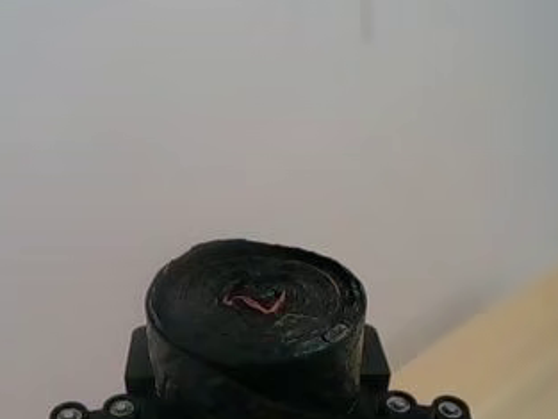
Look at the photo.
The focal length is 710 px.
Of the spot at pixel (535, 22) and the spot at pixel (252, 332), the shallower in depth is the spot at pixel (252, 332).
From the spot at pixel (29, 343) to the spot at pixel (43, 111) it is 0.132 meters.
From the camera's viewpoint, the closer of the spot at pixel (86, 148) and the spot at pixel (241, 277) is the spot at pixel (241, 277).
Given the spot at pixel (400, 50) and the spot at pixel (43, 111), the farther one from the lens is the spot at pixel (400, 50).
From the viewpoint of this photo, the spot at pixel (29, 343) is 0.392 meters away.
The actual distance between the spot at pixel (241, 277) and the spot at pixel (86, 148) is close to 0.288 meters.
